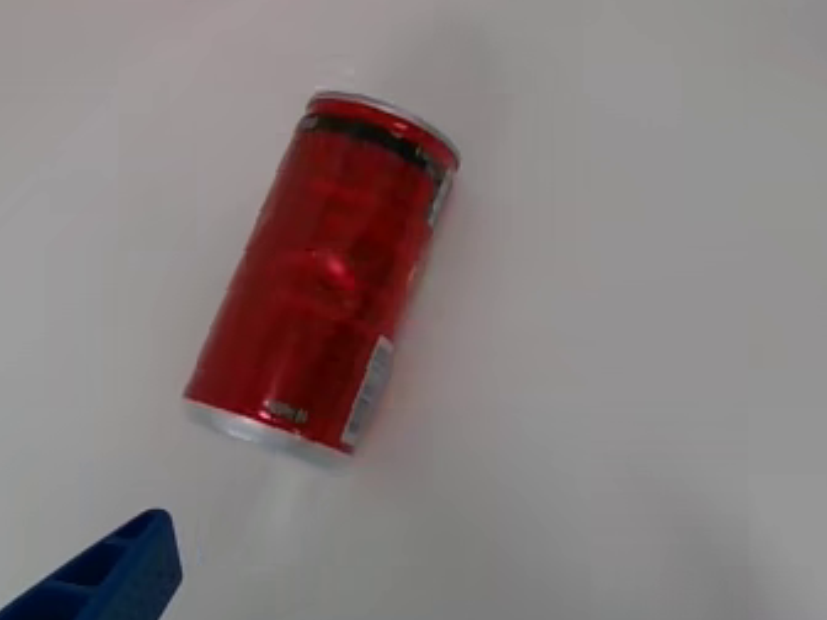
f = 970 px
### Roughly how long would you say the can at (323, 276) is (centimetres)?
10 centimetres

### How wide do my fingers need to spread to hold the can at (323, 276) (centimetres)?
5 centimetres

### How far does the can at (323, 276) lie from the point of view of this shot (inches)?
11 inches

